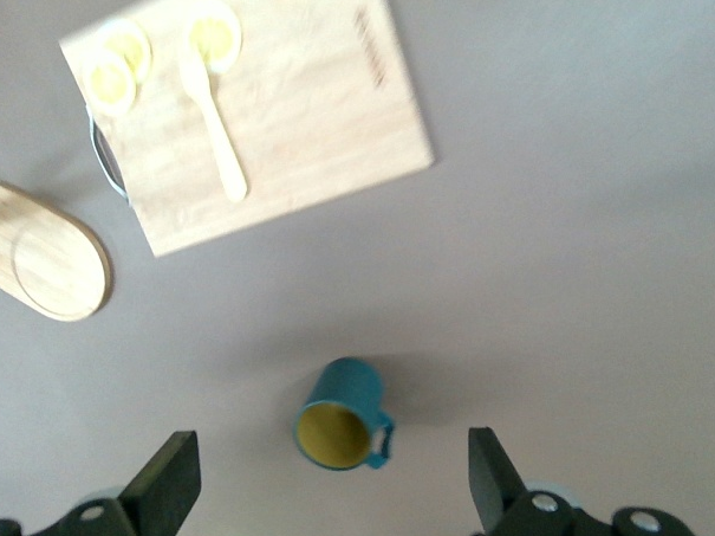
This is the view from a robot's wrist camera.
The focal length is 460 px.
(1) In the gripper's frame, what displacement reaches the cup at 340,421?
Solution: 0.013 m left, 0.147 m down and 0.320 m forward
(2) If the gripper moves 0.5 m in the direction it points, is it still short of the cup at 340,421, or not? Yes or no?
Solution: no
